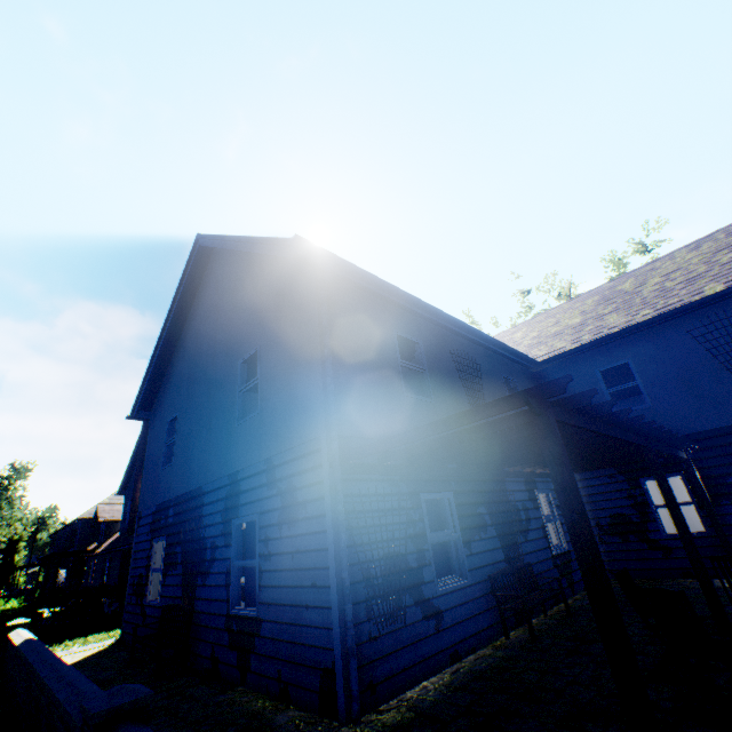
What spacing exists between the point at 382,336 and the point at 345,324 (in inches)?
40.5

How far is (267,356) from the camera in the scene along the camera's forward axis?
775 cm

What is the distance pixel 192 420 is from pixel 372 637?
752cm

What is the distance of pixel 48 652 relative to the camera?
5.96 metres

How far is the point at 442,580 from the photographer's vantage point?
6664 mm

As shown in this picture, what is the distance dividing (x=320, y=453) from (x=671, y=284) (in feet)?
44.8

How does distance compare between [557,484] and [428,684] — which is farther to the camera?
[428,684]

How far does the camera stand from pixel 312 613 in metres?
5.09

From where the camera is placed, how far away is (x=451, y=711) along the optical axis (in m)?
4.31

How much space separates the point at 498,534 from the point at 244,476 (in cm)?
555

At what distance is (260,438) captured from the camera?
7.21 meters

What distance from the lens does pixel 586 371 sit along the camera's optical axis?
12.4 meters

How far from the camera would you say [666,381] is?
1075cm

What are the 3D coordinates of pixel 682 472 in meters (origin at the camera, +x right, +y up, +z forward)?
(8.69, -2.94, 10.06)

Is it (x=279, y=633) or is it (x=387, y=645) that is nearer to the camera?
(x=387, y=645)

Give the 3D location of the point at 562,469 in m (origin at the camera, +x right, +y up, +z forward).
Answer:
(1.83, -0.97, 3.41)

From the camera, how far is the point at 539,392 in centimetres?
376

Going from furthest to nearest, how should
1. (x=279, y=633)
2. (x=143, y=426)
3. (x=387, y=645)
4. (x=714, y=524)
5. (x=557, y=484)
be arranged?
(x=143, y=426)
(x=714, y=524)
(x=279, y=633)
(x=387, y=645)
(x=557, y=484)

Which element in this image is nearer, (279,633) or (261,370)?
(279,633)

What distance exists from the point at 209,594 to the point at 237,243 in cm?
782

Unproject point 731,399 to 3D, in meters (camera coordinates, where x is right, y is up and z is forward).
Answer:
(9.66, -0.89, 9.68)

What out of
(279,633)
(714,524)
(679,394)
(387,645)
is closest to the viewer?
(387,645)

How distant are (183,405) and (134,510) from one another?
16.7m
